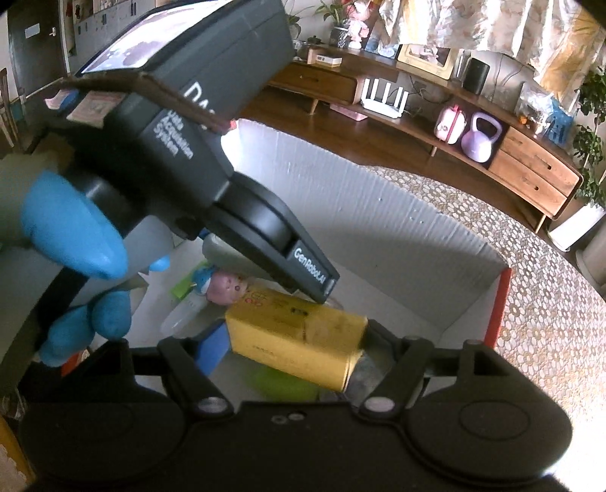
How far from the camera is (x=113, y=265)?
0.073 metres

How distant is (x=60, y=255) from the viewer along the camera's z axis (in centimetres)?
5.8

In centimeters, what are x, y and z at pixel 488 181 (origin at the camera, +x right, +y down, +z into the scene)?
(117.7, -47.1, 140.6)

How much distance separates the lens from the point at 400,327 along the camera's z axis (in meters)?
0.241

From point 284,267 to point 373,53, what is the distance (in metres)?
1.752

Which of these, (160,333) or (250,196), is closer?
(250,196)

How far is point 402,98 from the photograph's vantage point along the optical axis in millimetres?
1343

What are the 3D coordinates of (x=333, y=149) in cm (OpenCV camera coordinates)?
(18.7, -56.4, 138.6)

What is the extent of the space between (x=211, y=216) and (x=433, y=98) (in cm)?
180.2

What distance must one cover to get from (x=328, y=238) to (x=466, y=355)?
0.668 ft

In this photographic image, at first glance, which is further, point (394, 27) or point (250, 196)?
point (394, 27)

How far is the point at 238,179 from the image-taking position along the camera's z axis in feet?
0.307

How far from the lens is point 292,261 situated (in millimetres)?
114

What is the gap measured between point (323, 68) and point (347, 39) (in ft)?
0.878

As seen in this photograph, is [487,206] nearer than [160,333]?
No

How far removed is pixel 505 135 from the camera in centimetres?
100.3

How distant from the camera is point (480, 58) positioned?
101.9 centimetres

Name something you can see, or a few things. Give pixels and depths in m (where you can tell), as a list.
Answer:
- purple kettlebell [481,140]: 1.115 m
- long wooden sideboard [417,98]: 1.420 m
- yellow carton [295,341]: 0.114 m
- clear bottle [181,313]
